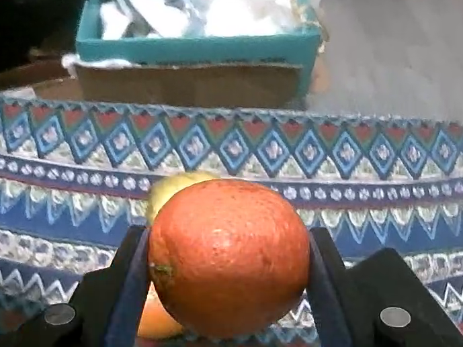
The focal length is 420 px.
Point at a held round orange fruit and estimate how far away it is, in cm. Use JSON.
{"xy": [231, 256], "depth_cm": 9.5}
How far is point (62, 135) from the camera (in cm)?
38.5
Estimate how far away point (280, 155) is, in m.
0.38
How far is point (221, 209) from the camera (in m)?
0.10
